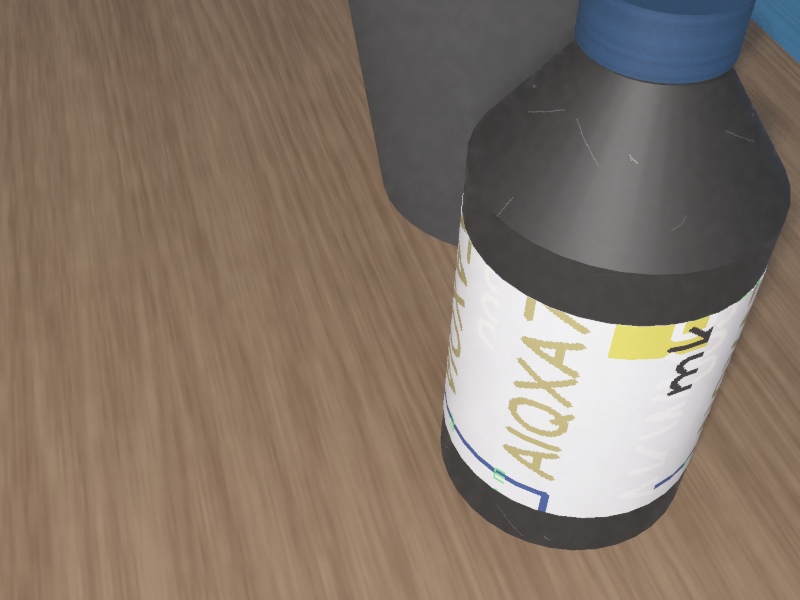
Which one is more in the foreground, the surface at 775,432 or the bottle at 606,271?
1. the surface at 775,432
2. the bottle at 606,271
2
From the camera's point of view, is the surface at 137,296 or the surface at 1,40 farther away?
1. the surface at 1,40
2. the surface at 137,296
1
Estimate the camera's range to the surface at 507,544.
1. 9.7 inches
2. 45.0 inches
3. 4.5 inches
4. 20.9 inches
1
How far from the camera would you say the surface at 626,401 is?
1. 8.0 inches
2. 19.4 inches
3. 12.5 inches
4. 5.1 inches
1
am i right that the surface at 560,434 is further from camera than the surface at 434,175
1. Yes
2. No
2
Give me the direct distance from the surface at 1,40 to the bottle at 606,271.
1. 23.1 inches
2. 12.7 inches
2
